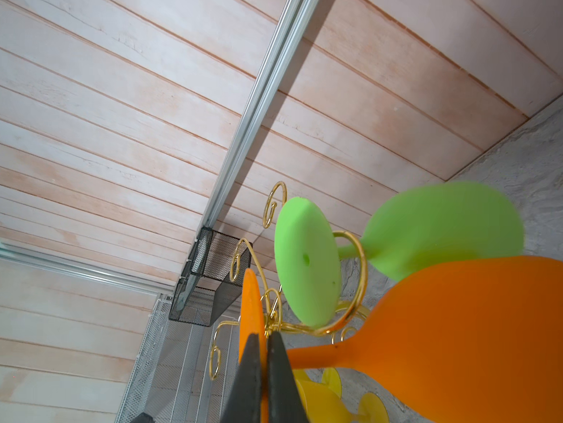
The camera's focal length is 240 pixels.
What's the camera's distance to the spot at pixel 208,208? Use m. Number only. 0.513
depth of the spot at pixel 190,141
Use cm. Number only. 45.7
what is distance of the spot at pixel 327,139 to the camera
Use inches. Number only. 17.5
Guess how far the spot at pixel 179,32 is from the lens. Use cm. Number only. 32.9
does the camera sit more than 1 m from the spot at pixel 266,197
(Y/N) N
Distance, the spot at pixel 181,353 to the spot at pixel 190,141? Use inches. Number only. 24.4
